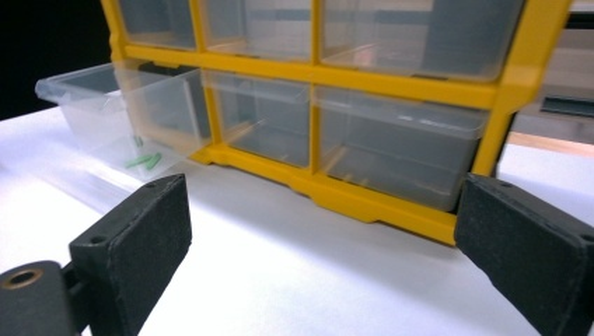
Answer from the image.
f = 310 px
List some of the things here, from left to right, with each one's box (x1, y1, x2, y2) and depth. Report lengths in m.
clear plastic drawer: [36, 64, 210, 179], 0.257 m
yellow drawer organizer: [102, 0, 570, 244], 0.205 m
clear plastic drawer: [118, 0, 196, 49], 0.306 m
clear plastic drawer: [200, 0, 311, 60], 0.241 m
clear plastic drawer: [203, 70, 310, 167], 0.281 m
clear plastic drawer: [315, 87, 486, 211], 0.218 m
clear plastic drawer: [322, 0, 524, 81], 0.167 m

